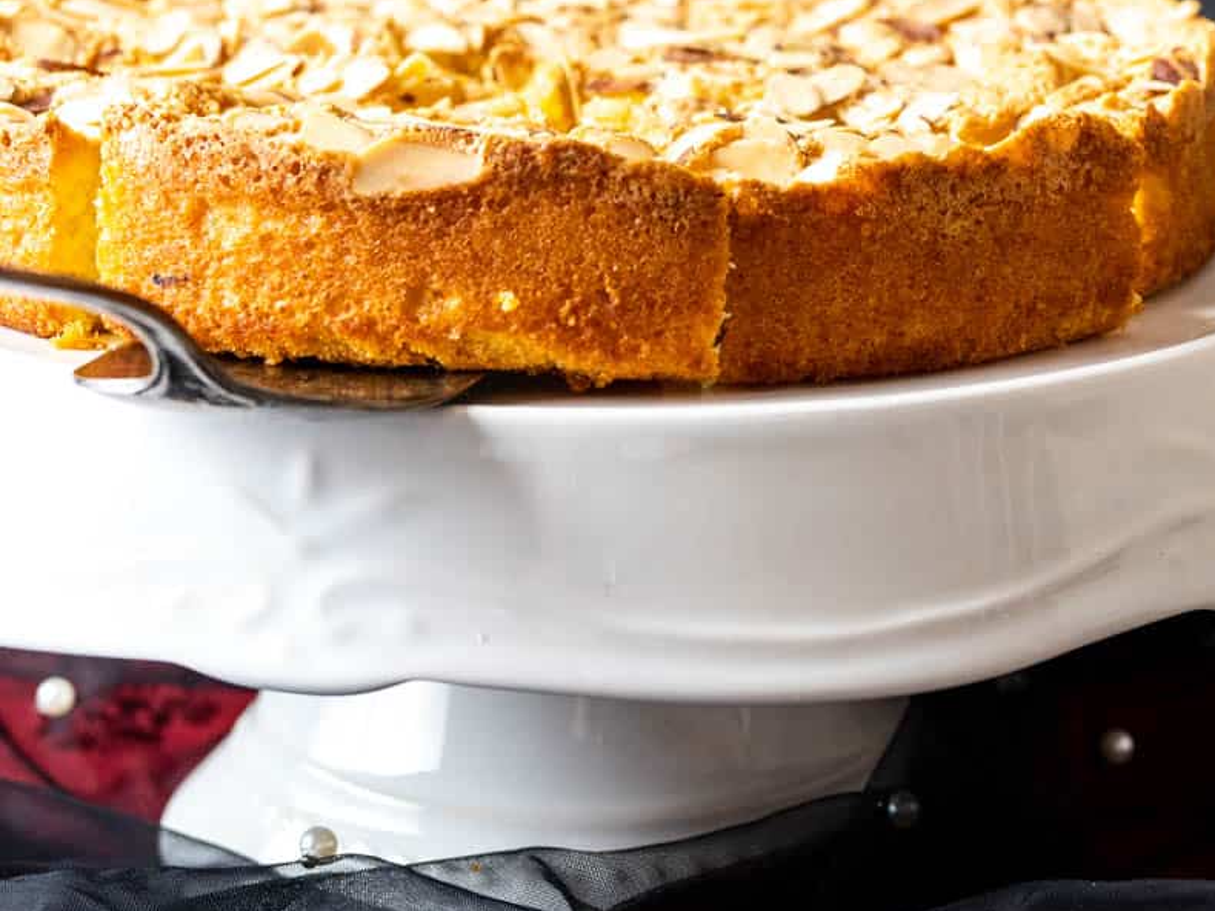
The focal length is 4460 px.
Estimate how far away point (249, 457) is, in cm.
76.2
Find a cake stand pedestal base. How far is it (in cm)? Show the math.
Location: (515, 771)
Opposite edges: (173, 799), (886, 744)
Size in pixels = sqrt((886 - 173)^2 + (799 - 744)^2) = 715 px
True size ≈ 13.5 cm
Depth = focal length * true size / size in pixels = 4460 * 13.5 / 715 = 84.2 cm
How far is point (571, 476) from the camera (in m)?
0.76
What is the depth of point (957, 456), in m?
0.77
